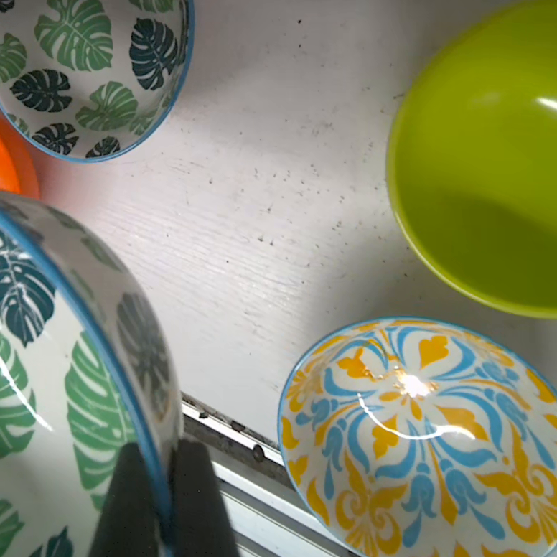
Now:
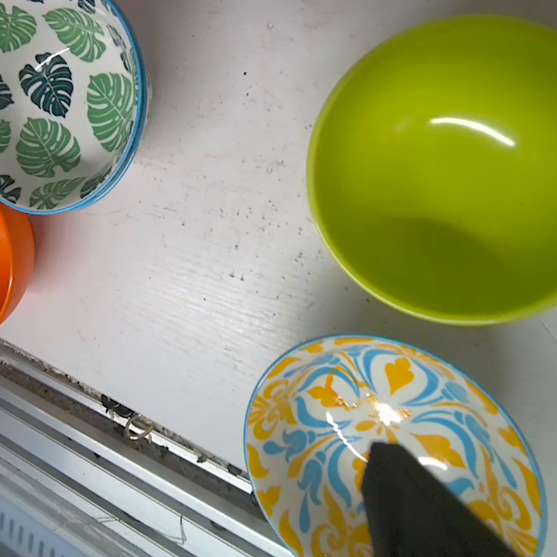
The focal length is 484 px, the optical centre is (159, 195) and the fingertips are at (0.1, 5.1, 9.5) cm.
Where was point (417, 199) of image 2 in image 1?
[485, 180]
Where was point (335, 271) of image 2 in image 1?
[378, 244]
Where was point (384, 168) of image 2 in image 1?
[459, 144]
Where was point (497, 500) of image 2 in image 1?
[525, 475]
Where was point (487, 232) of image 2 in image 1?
[553, 221]
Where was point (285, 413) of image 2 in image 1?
[315, 384]
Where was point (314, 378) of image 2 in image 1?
[345, 350]
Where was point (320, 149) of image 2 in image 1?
[406, 119]
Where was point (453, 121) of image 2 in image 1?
[545, 102]
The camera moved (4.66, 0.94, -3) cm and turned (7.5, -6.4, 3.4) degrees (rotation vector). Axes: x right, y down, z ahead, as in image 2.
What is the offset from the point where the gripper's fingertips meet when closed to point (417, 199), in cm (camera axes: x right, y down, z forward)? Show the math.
In image 1: (485, 180)
Lens distortion: small
With the camera's turn undone = (485, 180) rotated by (-7.5, 6.4, -3.4) degrees = (571, 222)
Parallax in x = 571 − 417 = 154 px
Pixels from centre = 571 − 159 = 412 px
Depth = (focal length × move right − pixels from centre × move ahead) / parallax = (484 × 4.66 − 412 × (-3)) / 154 = (2255.44 − (-1236)) / 154 = 3491.44 / 154 = 22.7 cm
Right of the camera = (x − centre x) × depth / focal length = (417 − 159) × 22.7 / 484 = 12.1 cm
Down from the camera = (y − centre y) × depth / focal length = (199 − 195) × 22.7 / 484 = 0.2 cm
From the fingertips = (right, down, depth) − fingertips = (12.1, 0.2, 22.7) − (0.1, 5.1, 9.5) = (12.0, -4.9, 13.2) cm
Is that point where the fingertips would close? no
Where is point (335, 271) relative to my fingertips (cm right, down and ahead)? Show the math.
In image 1: (378, 244)
Lens distortion: small
With the camera's turn undone = (378, 244) rotated by (-7.5, 6.4, -3.4) degrees = (457, 298)
Parallax in x = 457 − 335 = 122 px
Pixels from centre = 457 − 159 = 298 px
Depth = (focal length × move right − pixels from centre × move ahead) / parallax = (484 × 4.66 − 298 × (-3)) / 122 = (2255.44 − (-894)) / 122 = 3149.44 / 122 = 25.8 cm
Right of the camera ≈ 9.4 cm
Down from the camera ≈ 3.8 cm
From the fingertips = (right, down, depth) − fingertips = (9.4, 3.8, 25.8) − (0.1, 5.1, 9.5) = (9.3, -1.3, 16.3) cm
Is that point where the fingertips would close? no
